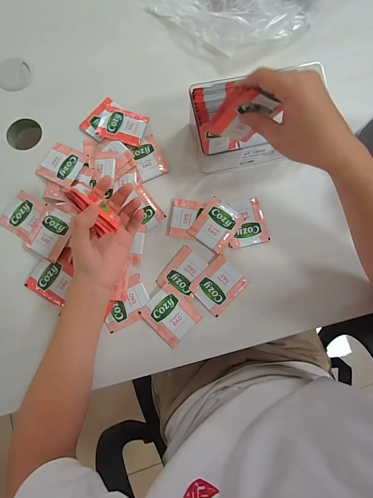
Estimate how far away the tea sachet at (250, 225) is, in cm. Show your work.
Opposite edges: (249, 198), (249, 246)
Physical size ≈ 7.8 cm
Size in the image = 246 - 198 = 48 px
Focal length ≈ 270 px
Distance = focal length × physical size / size in the image = 270 × 7.8 / 48 = 43.9 cm
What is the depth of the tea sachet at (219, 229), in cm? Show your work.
Opposite edges: (231, 207), (204, 245)
Physical size ≈ 7.5 cm
Size in the image = √((231 - 204)² + (245 - 207)²) = 47 px
Distance = focal length × physical size / size in the image = 270 × 7.5 / 47 = 43.1 cm
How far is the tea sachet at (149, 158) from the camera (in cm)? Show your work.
Opposite edges: (144, 137), (160, 176)
Physical size ≈ 7.2 cm
Size in the image = √((160 - 144)² + (176 - 137)²) = 42 px
Distance = focal length × physical size / size in the image = 270 × 7.2 / 42 = 46.3 cm
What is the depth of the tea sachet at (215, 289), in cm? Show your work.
Opposite edges: (234, 268), (201, 303)
Physical size ≈ 7.6 cm
Size in the image = √((234 - 201)² + (303 - 268)²) = 48 px
Distance = focal length × physical size / size in the image = 270 × 7.6 / 48 = 42.8 cm
